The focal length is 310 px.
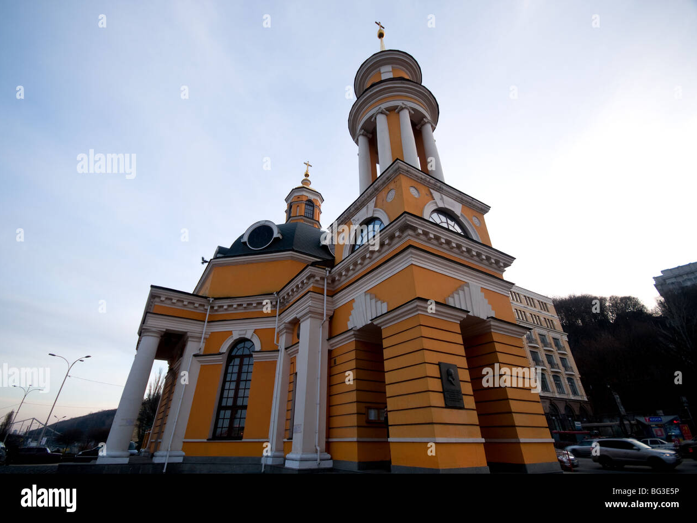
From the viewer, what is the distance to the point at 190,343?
16083mm

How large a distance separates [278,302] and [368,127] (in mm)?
10569

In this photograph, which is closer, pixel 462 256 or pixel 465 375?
pixel 465 375

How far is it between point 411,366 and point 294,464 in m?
5.53

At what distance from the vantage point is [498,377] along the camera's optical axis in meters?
10.4

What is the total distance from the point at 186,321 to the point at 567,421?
156ft

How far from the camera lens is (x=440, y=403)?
27.3 ft

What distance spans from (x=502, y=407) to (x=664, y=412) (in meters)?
47.5

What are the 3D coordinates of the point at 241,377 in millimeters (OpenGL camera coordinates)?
(-5322, -5780, -15619)

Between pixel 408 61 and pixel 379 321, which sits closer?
pixel 379 321

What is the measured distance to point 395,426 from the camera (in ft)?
28.8

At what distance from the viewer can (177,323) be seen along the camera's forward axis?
1610 centimetres

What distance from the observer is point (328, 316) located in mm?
13153

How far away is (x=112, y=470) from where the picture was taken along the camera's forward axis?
12.1 m

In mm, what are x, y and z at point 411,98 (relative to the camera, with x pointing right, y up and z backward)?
(3210, 8369, -16077)

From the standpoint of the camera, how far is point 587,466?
16.7 metres

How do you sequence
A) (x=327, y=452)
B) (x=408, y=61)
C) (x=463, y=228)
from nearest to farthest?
1. (x=327, y=452)
2. (x=463, y=228)
3. (x=408, y=61)

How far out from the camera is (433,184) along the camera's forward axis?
13.0 metres

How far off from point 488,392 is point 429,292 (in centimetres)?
410

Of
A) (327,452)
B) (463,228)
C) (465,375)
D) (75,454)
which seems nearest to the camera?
(465,375)

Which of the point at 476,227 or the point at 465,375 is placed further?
the point at 476,227

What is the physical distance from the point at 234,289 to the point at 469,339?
497 inches

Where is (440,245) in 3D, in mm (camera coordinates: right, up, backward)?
(3260, 589, -11142)
